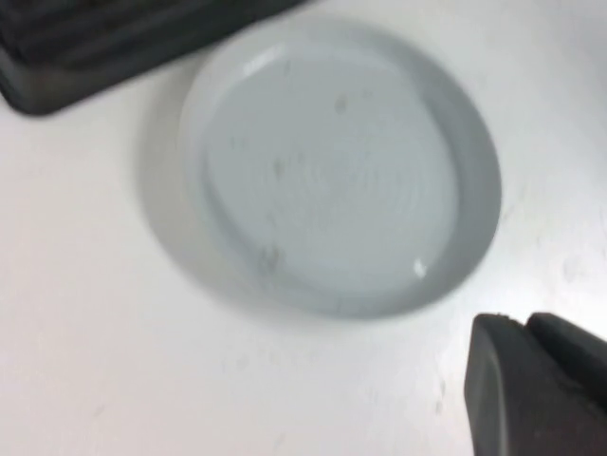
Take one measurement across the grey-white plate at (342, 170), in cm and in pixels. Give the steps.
Real size ≈ 20.3 cm
Edge pixels: (185, 166), (497, 166)
Apparent size = 497 - 185 = 312 px
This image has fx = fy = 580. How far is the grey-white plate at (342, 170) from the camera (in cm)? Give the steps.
Depth = focal length * real size / apparent size = 580 * 20.3 / 312 = 37.7 cm
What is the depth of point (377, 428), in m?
0.331
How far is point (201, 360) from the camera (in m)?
0.321
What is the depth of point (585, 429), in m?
0.077
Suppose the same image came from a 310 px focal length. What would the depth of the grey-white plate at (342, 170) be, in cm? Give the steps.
Depth = focal length * real size / apparent size = 310 * 20.3 / 312 = 20.2 cm
